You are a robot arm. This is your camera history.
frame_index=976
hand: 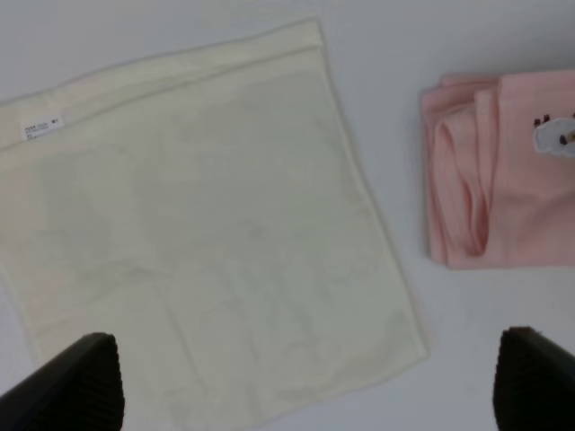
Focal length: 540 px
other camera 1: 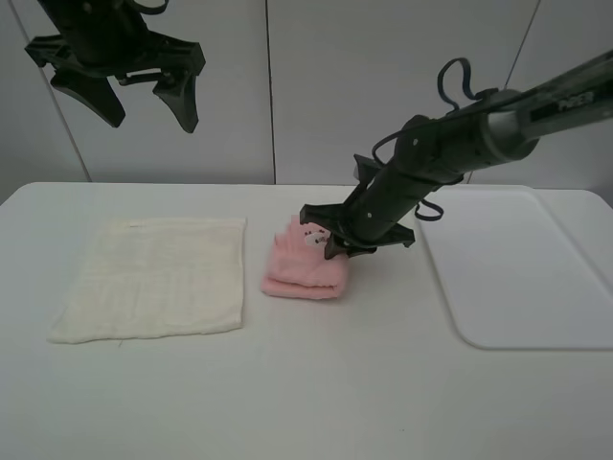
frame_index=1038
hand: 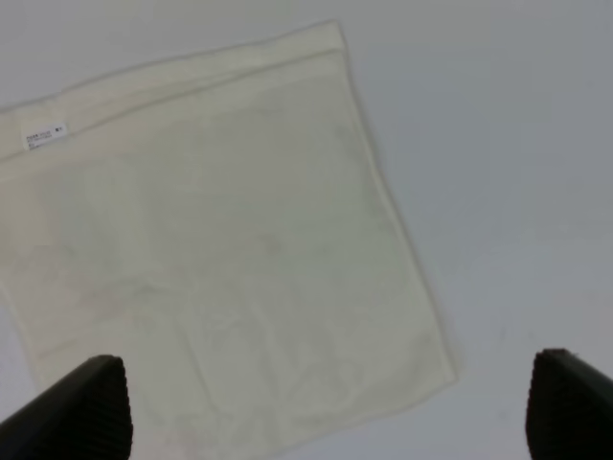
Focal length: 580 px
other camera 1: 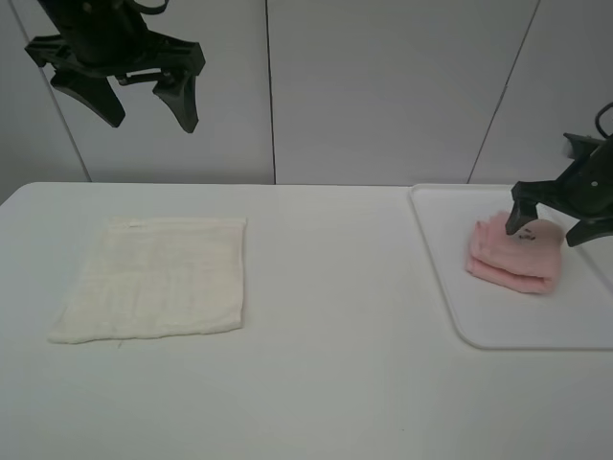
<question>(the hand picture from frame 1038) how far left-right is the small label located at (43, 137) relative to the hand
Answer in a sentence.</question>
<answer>My estimate is 6.5 inches left.</answer>
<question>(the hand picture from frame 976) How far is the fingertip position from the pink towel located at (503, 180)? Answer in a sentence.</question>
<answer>That's about 11.1 inches.</answer>
